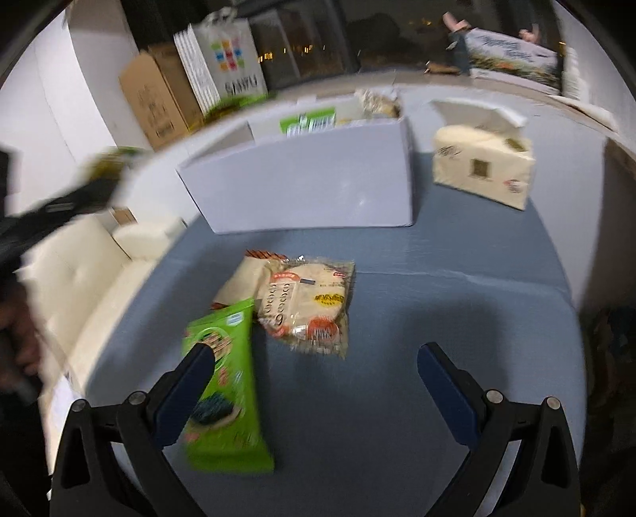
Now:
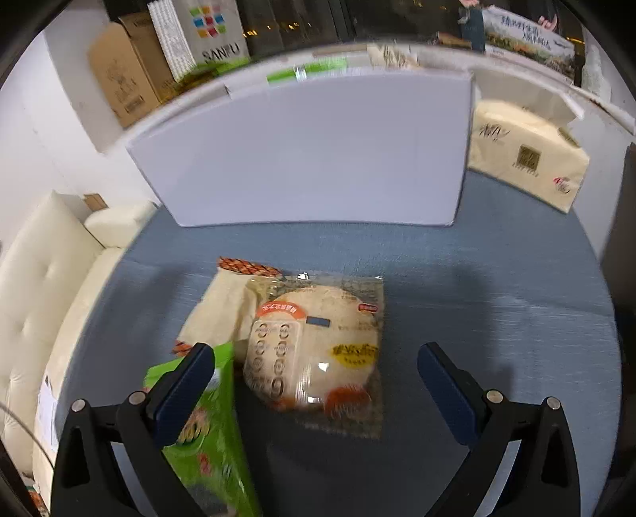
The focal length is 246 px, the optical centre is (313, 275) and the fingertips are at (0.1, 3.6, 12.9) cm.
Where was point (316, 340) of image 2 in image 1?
[305, 292]
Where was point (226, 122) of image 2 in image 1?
[252, 160]
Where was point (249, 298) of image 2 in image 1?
[265, 273]
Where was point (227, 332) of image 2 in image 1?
[249, 293]
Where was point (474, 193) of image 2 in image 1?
[437, 201]
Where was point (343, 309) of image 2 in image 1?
[324, 275]
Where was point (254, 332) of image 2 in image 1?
[267, 291]
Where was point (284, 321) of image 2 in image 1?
[286, 282]
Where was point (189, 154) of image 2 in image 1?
[226, 180]
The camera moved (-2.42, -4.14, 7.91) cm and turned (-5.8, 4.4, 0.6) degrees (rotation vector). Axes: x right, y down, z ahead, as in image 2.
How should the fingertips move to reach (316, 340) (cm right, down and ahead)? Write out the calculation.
In image 1: (305, 292)
Lens distortion: small
Corrected for the turn = (305, 292) rotated by (5.8, -4.4, -0.6) degrees = (286, 267)
Shift in y = 267 - 340 = -73 px
Pixels from centre = 267 - 275 = -8 px
Depth = (focal length * move down - pixels from centre * move ahead) / shift = (246 * (-4.14) - (-8) * 7.91) / (-73) = (-1018.44 - (-63.28)) / (-73) = -955.16 / (-73) = 13.1 cm
Right of the camera = (x - centre x) * depth / focal length = (316 - 313) * 13.1 / 246 = 0.2 cm
Down from the camera = (y - centre y) * depth / focal length = (340 - 275) * 13.1 / 246 = 3.5 cm
Offset = (right, down, depth) - fingertips = (0.2, 3.5, 13.1) - (0.1, 3.6, 12.9) = (0.1, -0.1, 0.2) cm
Is that point where the fingertips would close? yes
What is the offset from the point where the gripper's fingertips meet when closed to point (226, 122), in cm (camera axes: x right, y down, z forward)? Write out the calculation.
In image 1: (252, 160)
Lens distortion: too large to triangulate
Depth by eye ≈ 13.6 cm
Right of the camera ≈ -5.9 cm
Down from the camera ≈ -10.4 cm
Offset = (right, down, depth) - fingertips = (-5.9, -10.4, 13.6) - (0.1, 3.6, 12.9) = (-6.0, -14.0, 0.7) cm
Is that point where the fingertips would close? no
